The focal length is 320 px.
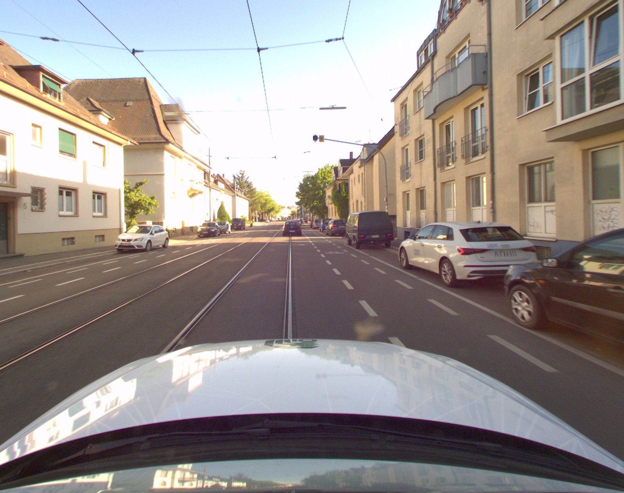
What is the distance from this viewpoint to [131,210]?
23.4 metres

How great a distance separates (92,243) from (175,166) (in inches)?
596

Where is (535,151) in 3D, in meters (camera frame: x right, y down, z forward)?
(6.29, -2.68, 9.50)

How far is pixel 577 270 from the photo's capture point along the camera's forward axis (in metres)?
4.01

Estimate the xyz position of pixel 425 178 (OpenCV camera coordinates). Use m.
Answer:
(5.77, -3.55, 17.01)

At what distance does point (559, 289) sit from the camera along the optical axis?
434cm

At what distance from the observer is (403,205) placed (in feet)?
67.2

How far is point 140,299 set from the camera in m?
6.20

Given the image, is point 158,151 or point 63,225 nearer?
point 63,225

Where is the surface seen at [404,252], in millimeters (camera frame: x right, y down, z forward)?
(2720, 144, 9979)

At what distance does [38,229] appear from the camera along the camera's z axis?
1354 centimetres

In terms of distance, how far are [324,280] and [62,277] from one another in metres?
7.43

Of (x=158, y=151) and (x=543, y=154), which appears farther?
(x=158, y=151)

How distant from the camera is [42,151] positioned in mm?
13497

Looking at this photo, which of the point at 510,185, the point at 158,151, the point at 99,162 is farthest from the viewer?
the point at 158,151

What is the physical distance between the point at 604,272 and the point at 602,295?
0.24 m

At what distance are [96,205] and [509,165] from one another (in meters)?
20.5

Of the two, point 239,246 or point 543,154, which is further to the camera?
point 239,246

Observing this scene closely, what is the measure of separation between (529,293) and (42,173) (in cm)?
1806

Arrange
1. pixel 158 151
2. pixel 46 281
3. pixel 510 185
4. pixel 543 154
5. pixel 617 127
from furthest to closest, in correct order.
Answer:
pixel 158 151
pixel 510 185
pixel 543 154
pixel 46 281
pixel 617 127

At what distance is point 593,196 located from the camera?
8.16m

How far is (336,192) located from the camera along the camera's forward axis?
45.8m

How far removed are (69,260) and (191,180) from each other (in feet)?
72.7
